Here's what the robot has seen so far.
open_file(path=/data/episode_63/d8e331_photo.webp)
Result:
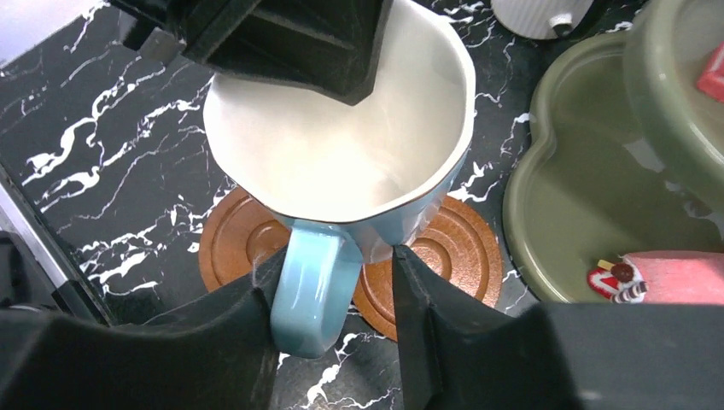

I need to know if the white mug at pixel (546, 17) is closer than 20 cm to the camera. no
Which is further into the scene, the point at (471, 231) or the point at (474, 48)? the point at (474, 48)
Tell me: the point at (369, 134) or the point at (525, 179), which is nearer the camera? the point at (369, 134)
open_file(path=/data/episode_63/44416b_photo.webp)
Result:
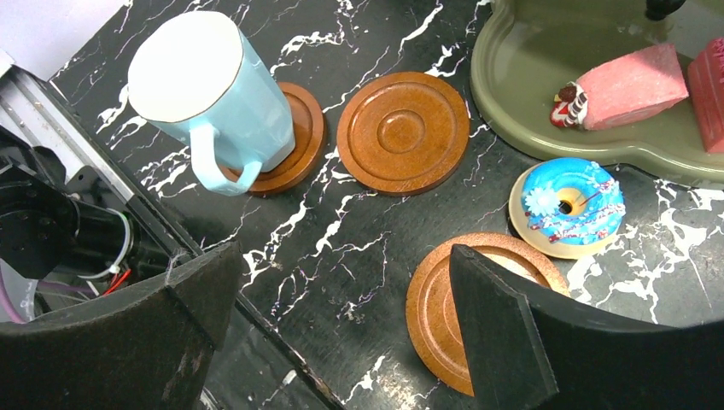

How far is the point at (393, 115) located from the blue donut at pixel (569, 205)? 15.2 cm
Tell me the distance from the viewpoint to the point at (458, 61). 32.4 cm
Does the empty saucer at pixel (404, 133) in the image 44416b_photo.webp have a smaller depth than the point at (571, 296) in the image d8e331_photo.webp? no
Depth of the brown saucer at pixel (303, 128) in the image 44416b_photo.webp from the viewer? 32.9 cm
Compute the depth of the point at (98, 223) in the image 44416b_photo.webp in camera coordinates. 30.7 cm
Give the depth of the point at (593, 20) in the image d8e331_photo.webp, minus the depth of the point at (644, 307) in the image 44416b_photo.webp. 6.1 cm
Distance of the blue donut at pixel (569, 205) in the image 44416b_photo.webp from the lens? 26.0 cm
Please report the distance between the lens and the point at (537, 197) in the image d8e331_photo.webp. 27.7 cm
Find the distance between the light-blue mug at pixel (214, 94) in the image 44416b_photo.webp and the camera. 21.8 cm
